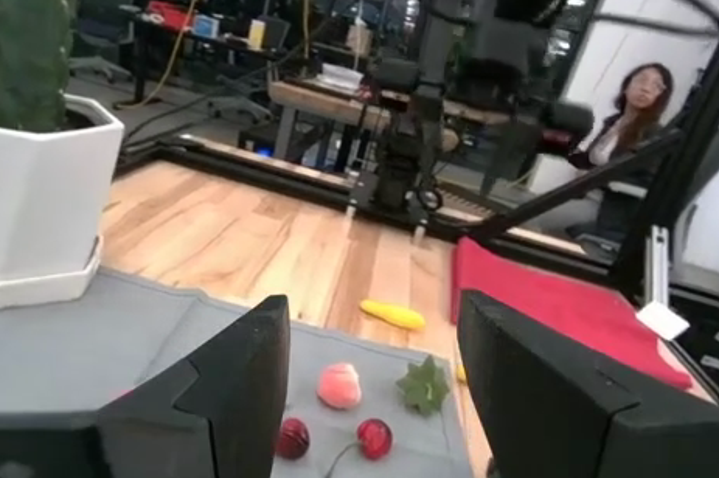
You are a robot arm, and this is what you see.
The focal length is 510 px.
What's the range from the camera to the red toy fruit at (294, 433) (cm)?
30.6
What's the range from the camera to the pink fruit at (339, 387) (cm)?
35.5
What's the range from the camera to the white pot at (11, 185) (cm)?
32.9
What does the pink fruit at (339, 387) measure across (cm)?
3.0
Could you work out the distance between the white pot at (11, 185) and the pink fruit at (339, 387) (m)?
0.260
